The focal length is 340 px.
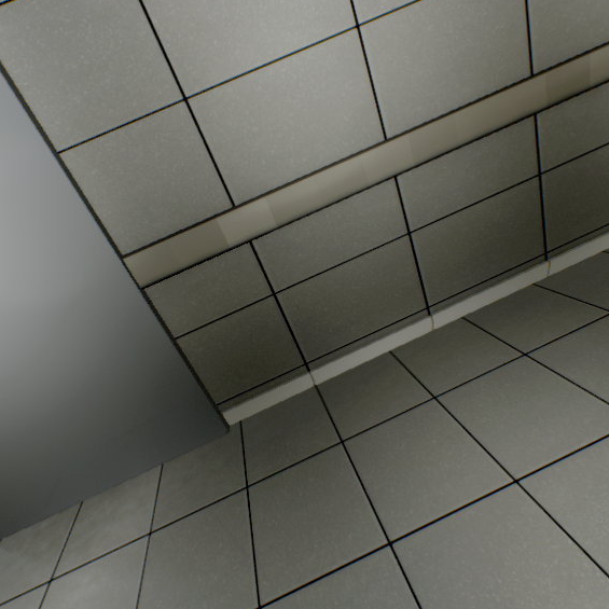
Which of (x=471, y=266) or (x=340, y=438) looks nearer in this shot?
(x=340, y=438)

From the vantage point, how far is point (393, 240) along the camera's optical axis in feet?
6.30

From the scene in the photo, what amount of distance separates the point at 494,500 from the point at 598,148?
6.63ft

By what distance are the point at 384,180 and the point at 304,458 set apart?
1.42 metres

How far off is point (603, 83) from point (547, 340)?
1.35 m

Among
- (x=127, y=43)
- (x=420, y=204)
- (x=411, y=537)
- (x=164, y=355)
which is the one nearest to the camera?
(x=411, y=537)

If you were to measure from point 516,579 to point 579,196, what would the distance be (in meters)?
2.06

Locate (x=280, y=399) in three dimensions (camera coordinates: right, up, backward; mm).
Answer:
(-147, -577, -2087)

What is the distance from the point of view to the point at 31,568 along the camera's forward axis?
165 cm

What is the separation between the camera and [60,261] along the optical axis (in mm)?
1478

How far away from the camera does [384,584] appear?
3.67 ft

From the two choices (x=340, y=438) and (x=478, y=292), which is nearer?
(x=340, y=438)

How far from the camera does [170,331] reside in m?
1.80

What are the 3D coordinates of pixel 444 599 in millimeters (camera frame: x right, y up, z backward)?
(415, -879, -1038)

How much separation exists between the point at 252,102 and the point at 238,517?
1.83m

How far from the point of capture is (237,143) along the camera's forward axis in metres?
1.56

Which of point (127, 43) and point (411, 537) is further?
point (127, 43)

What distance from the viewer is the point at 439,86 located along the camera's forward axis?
1.69 m

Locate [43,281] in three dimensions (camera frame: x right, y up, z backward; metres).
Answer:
(-1.16, 0.10, -1.49)

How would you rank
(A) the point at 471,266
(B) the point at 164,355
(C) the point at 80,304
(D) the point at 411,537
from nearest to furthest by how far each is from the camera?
(D) the point at 411,537 → (C) the point at 80,304 → (B) the point at 164,355 → (A) the point at 471,266

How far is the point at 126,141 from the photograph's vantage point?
4.78 ft

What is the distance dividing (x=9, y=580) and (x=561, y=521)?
242cm

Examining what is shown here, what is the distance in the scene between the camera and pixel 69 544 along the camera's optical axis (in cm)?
170
